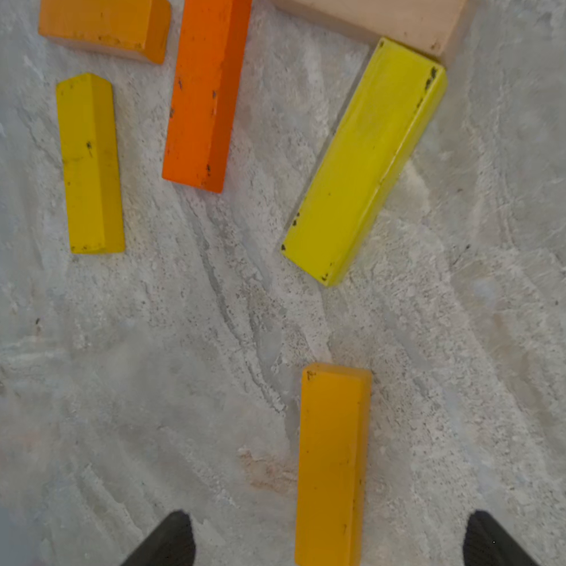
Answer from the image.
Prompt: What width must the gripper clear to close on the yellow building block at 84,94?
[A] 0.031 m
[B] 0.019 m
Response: [A] 0.031 m

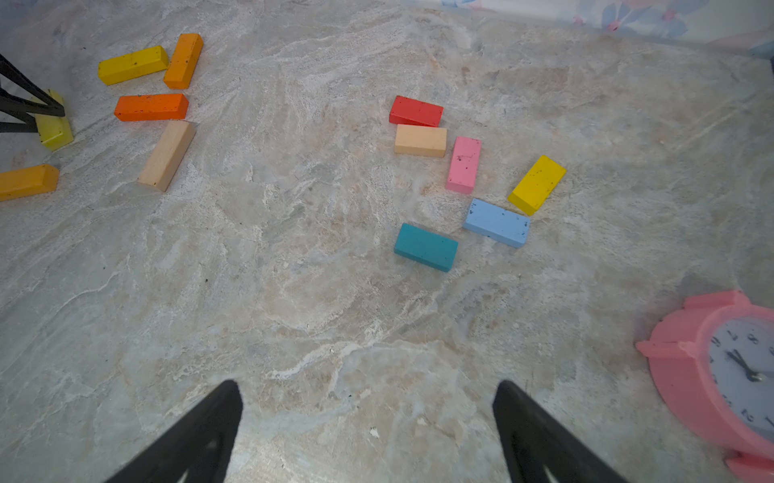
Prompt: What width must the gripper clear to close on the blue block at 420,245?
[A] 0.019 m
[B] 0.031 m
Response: [B] 0.031 m

